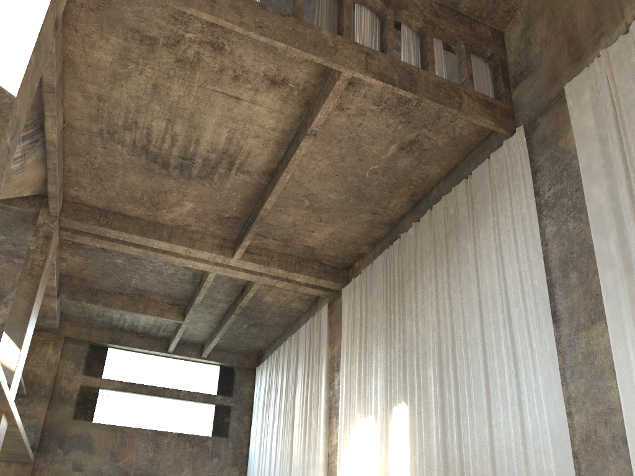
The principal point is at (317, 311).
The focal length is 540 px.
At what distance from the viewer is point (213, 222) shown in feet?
48.1

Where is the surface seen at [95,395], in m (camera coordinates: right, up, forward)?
(-8.78, -3.30, 21.53)

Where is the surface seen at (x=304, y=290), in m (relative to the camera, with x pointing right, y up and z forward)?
(-0.42, 0.66, 16.98)

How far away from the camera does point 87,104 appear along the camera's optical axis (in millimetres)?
10937

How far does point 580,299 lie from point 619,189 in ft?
5.38

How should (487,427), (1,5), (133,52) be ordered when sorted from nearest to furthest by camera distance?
1. (1,5)
2. (487,427)
3. (133,52)

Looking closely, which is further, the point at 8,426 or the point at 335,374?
the point at 335,374

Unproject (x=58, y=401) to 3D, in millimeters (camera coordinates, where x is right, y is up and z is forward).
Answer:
(-9940, -3468, 20923)

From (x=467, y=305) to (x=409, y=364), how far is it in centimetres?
218

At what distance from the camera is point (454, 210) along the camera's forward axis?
1156 centimetres

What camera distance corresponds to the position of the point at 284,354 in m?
20.5

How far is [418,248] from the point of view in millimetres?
12653

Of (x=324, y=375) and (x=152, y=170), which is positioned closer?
(x=152, y=170)

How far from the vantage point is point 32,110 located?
35.8 feet

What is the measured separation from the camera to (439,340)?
36.5ft

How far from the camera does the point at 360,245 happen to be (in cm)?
1544

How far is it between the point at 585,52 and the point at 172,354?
1857 cm

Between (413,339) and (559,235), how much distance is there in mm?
4179

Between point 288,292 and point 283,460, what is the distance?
18.6 ft

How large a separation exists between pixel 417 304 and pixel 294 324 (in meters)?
9.05

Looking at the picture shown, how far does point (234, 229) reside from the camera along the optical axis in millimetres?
14926

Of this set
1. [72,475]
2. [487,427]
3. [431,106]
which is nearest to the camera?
[487,427]

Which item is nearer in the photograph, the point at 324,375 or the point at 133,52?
the point at 133,52
